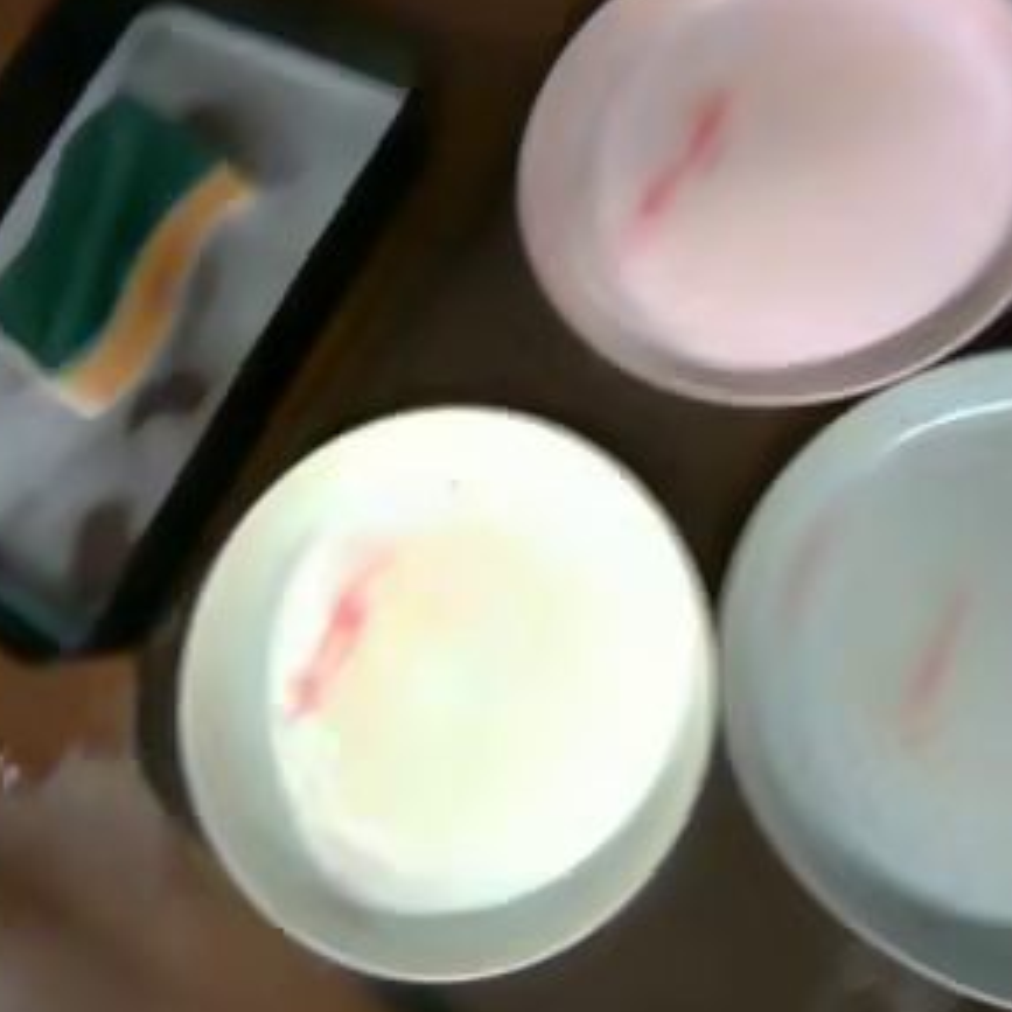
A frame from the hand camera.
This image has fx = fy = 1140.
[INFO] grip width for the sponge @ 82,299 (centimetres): 6.7
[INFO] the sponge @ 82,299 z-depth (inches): 18.0
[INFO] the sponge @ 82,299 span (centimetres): 11.6
